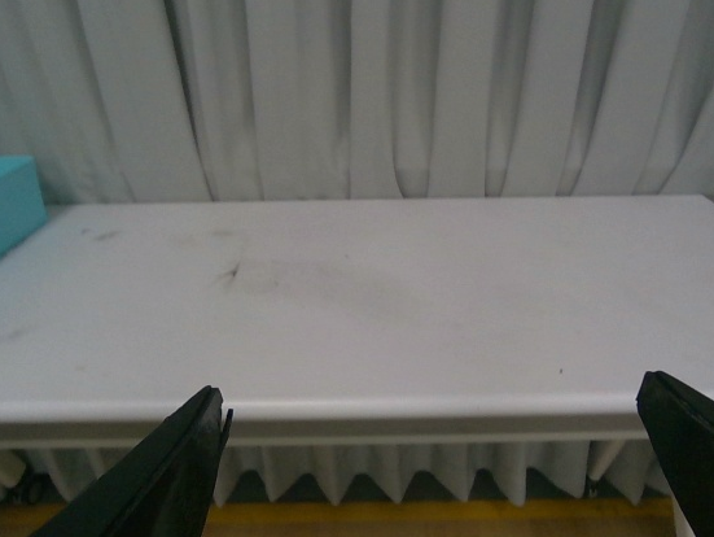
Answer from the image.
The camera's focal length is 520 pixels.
Give me the range from the camera to the spot at pixel (x=21, y=20). I need it in centimetres. Round it. Tell me briefly.
Around 67 cm.

Measure how far the spot at pixel (x=119, y=221) and the spot at pixel (x=412, y=90) are from each other. I need it in centimetres. Round it. Tell me briefly.
~46 cm

20 cm — is the spot at pixel (x=710, y=514) closer than that to the camera?
Yes

What is the distance between the camera and the spot at pixel (x=442, y=13)? I need it in centimetres. Round it. Tell me briefly.
Maybe 64 cm.

Next, the distance between the spot at pixel (x=90, y=11) and the spot at pixel (x=21, y=20). I need it in centimetres. Round it. Tell me briefly.
Around 10 cm, point to point.

Estimate how far from the lens the spot at pixel (x=90, y=11) is. I need it in centimetres. Round it. Tell me briefly.
Estimated at 65 cm.

How far is the spot at pixel (x=412, y=90) from where the picture was taken? I need it in centimetres. Round it. Tell me briefly.
I'd estimate 70 cm.

